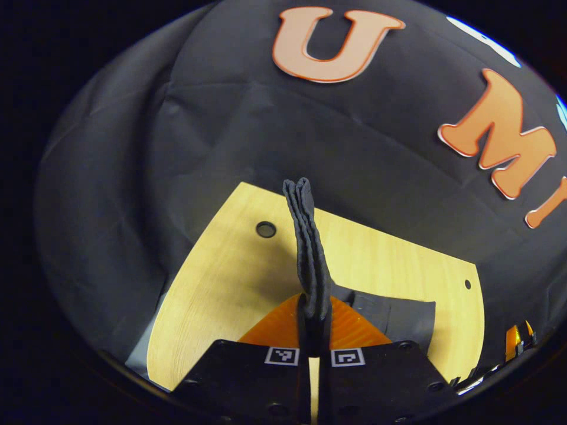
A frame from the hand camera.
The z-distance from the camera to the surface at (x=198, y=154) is 24in.
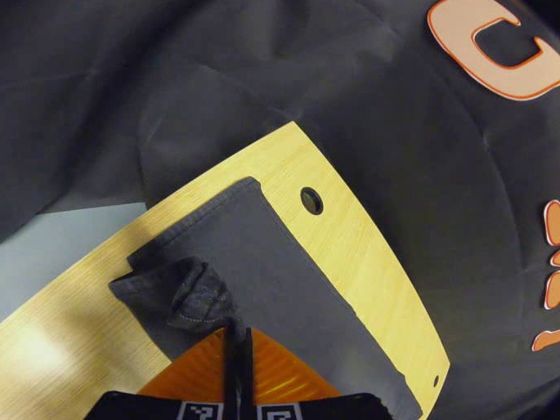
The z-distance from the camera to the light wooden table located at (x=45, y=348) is 5in.
